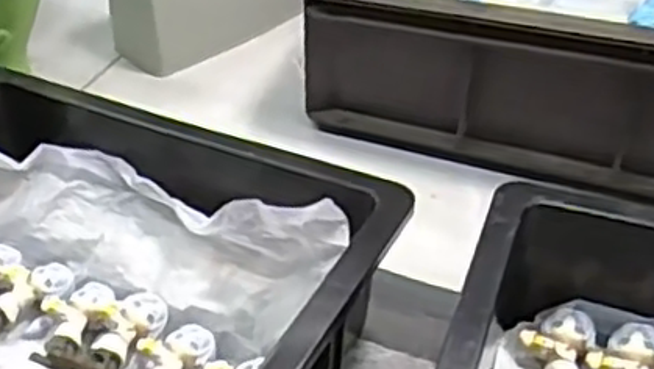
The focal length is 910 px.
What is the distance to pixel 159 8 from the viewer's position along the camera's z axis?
0.714 m

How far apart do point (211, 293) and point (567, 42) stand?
0.278m

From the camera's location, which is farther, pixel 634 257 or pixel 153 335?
pixel 634 257

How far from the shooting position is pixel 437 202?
2.042ft

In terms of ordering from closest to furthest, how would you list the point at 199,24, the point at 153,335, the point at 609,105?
the point at 153,335 → the point at 609,105 → the point at 199,24

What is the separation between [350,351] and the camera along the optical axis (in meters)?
0.515

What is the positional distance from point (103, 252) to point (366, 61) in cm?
23.0

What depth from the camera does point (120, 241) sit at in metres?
0.532

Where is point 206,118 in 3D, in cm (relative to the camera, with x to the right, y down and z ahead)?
(-9.4, -5.2, 70.6)

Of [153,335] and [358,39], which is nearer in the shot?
[153,335]

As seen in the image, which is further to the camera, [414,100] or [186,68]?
[186,68]

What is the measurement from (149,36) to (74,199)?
0.716 ft

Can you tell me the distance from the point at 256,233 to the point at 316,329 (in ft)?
0.329

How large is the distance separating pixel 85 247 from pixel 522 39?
1.008ft

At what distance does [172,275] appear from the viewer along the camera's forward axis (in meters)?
0.516

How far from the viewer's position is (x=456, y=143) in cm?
64.7

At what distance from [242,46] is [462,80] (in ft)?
0.749

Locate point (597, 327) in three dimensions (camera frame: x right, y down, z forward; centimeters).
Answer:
(14.0, 7.5, 49.8)

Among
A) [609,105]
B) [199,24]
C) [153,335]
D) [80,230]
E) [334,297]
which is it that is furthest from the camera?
[199,24]

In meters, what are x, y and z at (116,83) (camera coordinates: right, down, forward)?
(-0.174, -0.084, 0.736)

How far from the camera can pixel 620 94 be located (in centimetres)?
59.7

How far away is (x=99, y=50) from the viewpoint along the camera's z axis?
0.783 meters

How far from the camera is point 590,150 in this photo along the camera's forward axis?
0.621 meters
